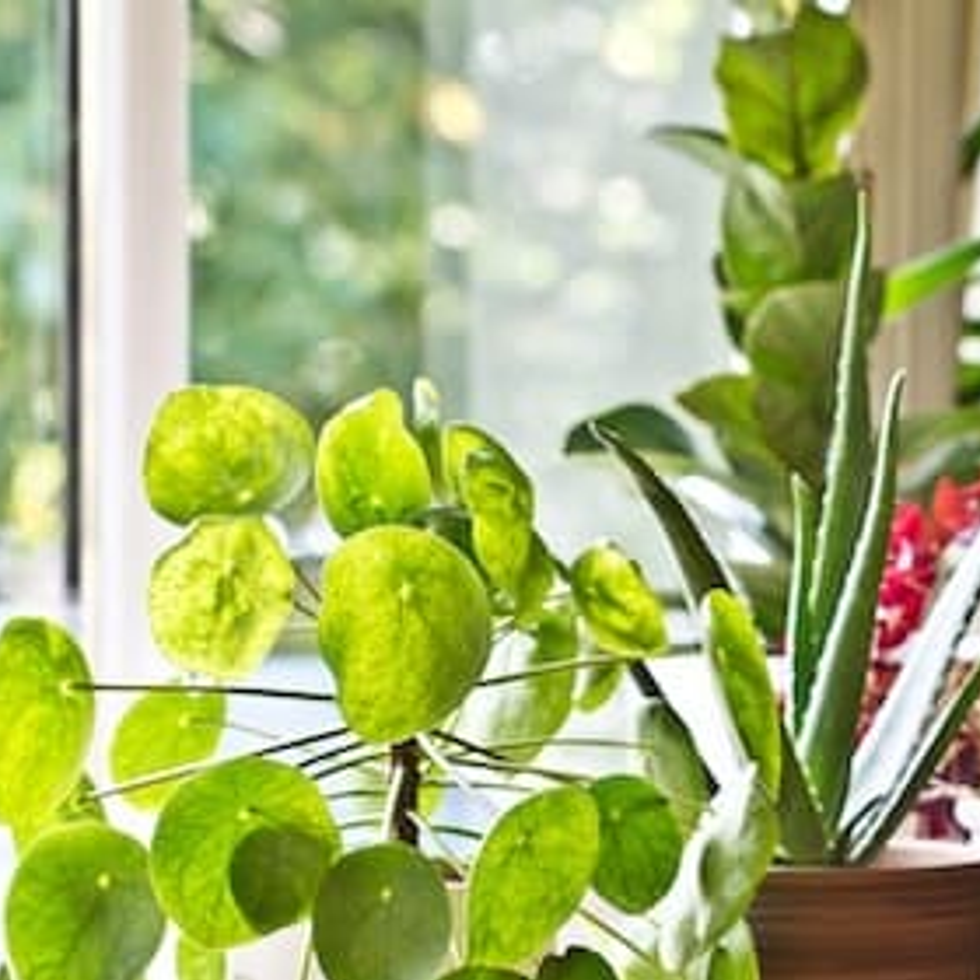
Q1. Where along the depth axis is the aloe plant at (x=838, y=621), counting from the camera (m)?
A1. approx. 2.160 m

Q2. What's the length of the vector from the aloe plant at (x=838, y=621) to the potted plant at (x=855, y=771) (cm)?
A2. approx. 8.0 cm

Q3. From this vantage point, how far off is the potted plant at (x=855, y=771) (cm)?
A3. approx. 219.9 cm

